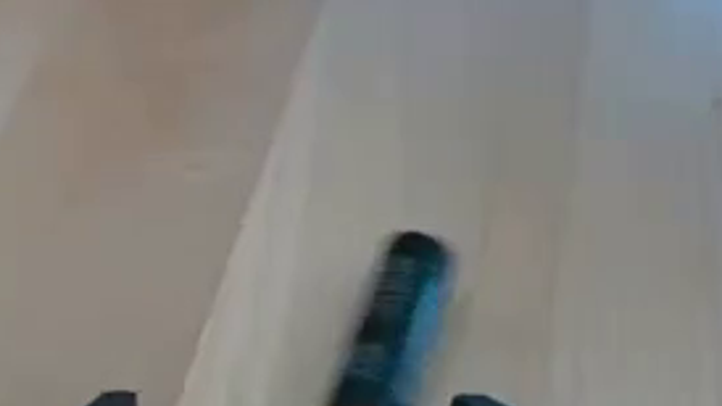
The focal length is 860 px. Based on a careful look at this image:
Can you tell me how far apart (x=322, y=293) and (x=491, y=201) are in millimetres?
30

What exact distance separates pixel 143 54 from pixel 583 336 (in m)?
0.086

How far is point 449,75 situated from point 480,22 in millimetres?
15

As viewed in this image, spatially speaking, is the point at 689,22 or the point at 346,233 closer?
the point at 346,233

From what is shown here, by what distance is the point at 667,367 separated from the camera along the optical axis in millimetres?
116

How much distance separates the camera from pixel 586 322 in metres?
0.120

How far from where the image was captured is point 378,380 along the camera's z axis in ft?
0.343

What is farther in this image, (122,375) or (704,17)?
(704,17)

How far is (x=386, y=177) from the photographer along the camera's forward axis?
13.4cm

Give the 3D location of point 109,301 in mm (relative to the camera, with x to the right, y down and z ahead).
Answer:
(-36, 14, 117)

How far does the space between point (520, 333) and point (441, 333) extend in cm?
1.0

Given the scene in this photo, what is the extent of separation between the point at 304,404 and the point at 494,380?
0.081 ft

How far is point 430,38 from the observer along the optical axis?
6.12 inches

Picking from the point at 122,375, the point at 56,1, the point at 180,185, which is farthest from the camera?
the point at 56,1

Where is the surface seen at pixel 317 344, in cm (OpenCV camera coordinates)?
(-0.6, 1.9, 11.5)

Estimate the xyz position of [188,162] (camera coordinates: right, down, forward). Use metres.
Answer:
(-0.027, -0.006, 0.134)

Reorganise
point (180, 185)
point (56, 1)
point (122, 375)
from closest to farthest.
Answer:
1. point (122, 375)
2. point (180, 185)
3. point (56, 1)

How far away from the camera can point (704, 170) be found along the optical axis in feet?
0.456

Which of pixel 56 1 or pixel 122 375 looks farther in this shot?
pixel 56 1

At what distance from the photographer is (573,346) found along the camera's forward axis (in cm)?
11.7

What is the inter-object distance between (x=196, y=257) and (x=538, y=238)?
0.049 m

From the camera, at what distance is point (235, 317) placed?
11.6cm

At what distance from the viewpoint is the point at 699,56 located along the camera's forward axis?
0.510 ft
